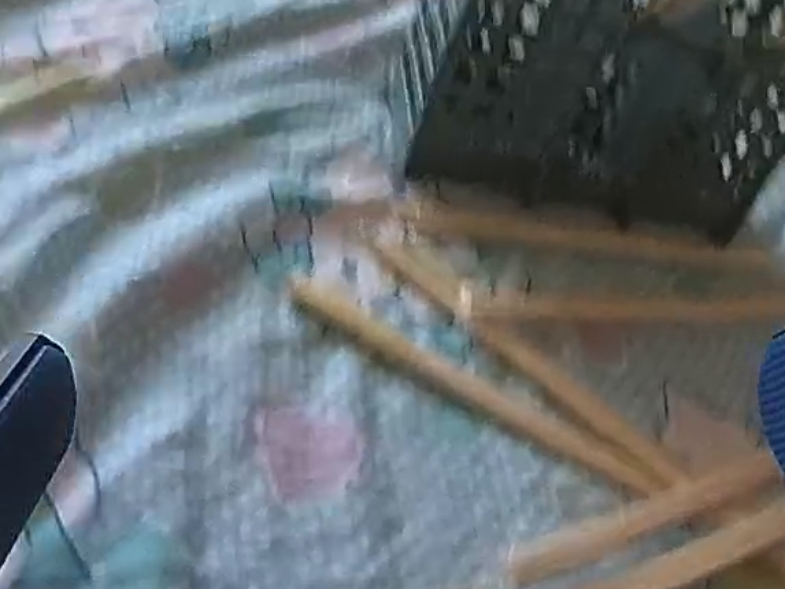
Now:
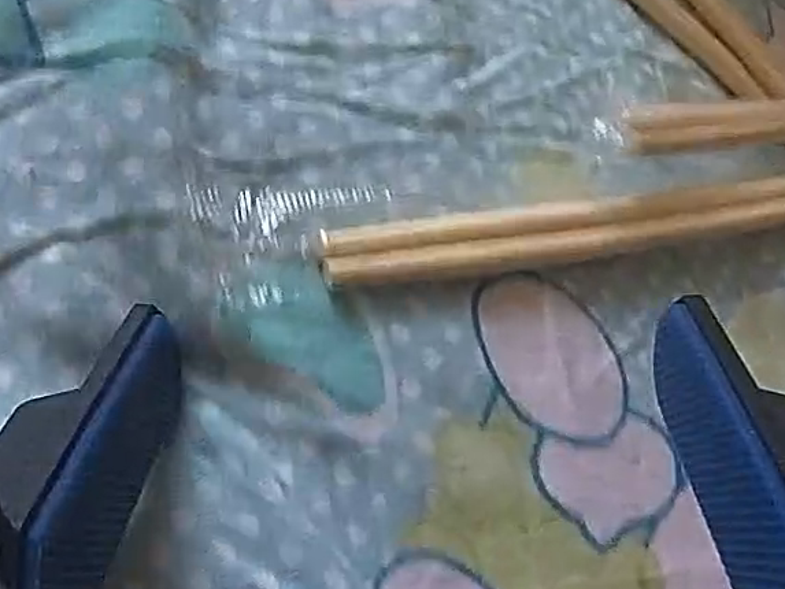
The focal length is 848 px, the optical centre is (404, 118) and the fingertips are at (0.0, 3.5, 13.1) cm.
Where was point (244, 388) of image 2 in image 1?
out of view
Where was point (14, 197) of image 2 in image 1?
out of view
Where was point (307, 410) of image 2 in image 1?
out of view
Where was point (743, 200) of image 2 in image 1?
out of view
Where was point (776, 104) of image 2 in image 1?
[652, 502]
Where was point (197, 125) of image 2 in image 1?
out of view
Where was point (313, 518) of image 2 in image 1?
out of view
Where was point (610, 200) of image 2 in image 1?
out of view
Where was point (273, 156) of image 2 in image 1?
out of view
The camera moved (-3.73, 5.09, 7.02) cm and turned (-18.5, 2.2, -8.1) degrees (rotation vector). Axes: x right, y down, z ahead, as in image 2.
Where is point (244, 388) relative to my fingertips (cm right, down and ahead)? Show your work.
In image 1: out of view, so can't triangulate
Depth by eye ≈ 11.7 cm
Right of the camera ≈ -2.3 cm
Down from the camera ≈ 3.9 cm
From the fingertips = (right, down, depth) − fingertips = (-2.3, 3.9, 11.7) − (0.0, 3.5, 13.1) = (-2.3, 0.4, -1.4) cm
Between the fingers? maybe
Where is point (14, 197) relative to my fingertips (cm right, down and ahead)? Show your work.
In image 1: out of view, so can't triangulate
Depth by eye ≈ 11.5 cm
Right of the camera ≈ -5.7 cm
Down from the camera ≈ 1.2 cm
From the fingertips = (right, down, depth) − fingertips = (-5.7, 1.2, 11.5) − (0.0, 3.5, 13.1) = (-5.7, -2.3, -1.6) cm
Between the fingers? no
